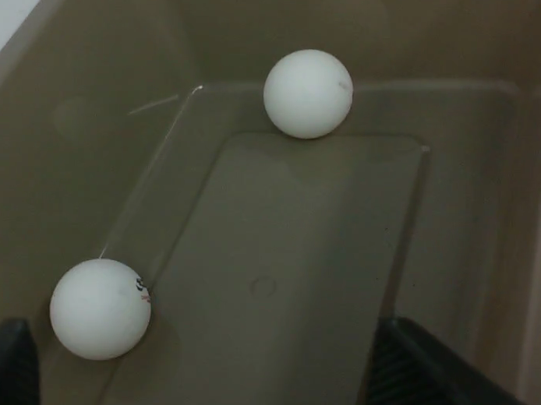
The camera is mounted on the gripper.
How wide does the hand have to open to take the stray white ball at <306, 86>?
Answer:
0.038 m
How far into the scene is the rectangular grey-brown plastic bin, counting from the camera?
Answer:
0.281 m
